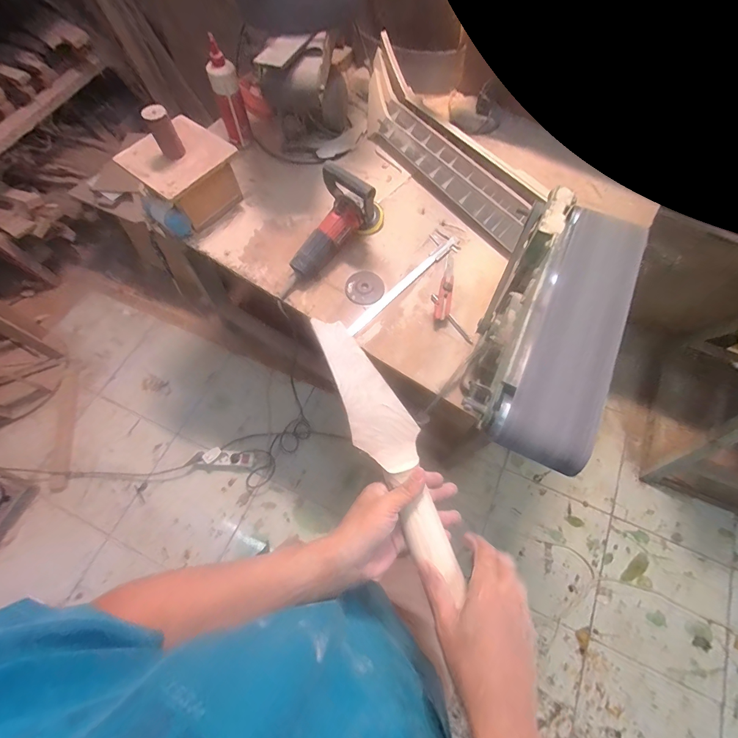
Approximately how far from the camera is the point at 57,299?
163.3 cm

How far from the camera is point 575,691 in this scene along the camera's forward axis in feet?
3.505

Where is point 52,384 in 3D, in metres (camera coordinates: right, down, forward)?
(-1.287, 0.063, 1.455)

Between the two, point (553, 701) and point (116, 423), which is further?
point (116, 423)

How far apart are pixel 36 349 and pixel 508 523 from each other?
6.476 feet

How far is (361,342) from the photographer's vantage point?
0.759 metres

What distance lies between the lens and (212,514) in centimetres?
128.9

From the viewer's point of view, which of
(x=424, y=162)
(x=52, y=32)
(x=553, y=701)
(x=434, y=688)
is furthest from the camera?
(x=52, y=32)

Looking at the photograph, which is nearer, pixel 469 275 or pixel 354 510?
pixel 354 510

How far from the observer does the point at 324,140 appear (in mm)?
963

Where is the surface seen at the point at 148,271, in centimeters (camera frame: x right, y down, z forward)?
(-116.4, -51.5, 188.8)

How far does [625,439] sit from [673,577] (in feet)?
1.485

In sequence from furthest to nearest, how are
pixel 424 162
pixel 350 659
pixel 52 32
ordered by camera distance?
pixel 52 32 > pixel 424 162 > pixel 350 659

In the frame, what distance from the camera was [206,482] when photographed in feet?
4.291

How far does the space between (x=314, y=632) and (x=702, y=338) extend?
164.0cm

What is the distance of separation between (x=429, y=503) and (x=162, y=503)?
1242 mm

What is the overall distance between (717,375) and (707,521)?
512 mm

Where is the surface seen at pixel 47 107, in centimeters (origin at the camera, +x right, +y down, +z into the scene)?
(-123.1, -100.2, 136.8)

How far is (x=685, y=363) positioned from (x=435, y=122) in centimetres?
125.6

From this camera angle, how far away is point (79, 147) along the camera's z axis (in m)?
1.500

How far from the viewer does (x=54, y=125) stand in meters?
1.400

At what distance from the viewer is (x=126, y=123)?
1643mm

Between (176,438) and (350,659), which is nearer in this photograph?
(350,659)
